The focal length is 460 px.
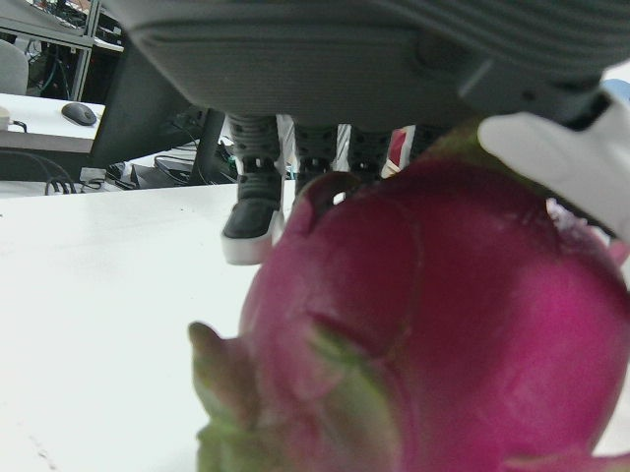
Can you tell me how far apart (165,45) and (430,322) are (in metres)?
0.071

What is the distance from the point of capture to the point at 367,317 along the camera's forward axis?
0.091 m

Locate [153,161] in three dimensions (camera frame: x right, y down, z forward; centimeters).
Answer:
(-39.5, -17.4, 109.8)

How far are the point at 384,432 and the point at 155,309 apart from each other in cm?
53.4

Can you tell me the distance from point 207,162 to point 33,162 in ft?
1.171

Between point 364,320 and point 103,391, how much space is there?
42.5 cm

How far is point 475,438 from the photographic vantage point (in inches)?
3.42

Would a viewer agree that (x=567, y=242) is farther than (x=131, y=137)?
No

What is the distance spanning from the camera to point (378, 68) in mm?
79

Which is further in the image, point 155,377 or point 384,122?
point 155,377

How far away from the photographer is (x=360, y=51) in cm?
7.5

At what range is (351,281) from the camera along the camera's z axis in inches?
3.66

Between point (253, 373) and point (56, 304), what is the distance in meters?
0.499

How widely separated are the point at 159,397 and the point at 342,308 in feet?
1.392

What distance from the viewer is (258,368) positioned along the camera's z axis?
9.6 centimetres

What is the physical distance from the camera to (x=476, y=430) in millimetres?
87

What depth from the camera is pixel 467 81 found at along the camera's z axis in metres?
0.075

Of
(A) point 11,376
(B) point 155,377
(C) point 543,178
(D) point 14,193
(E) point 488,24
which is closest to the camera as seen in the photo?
(E) point 488,24

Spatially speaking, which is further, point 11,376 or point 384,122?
point 11,376

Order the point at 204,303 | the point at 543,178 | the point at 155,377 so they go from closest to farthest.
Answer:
1. the point at 543,178
2. the point at 155,377
3. the point at 204,303

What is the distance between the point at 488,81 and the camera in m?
0.073

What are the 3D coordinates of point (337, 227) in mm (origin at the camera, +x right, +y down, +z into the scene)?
(5, -1, 102)

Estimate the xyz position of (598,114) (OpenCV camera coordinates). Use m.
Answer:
(0.048, -0.020, 0.077)
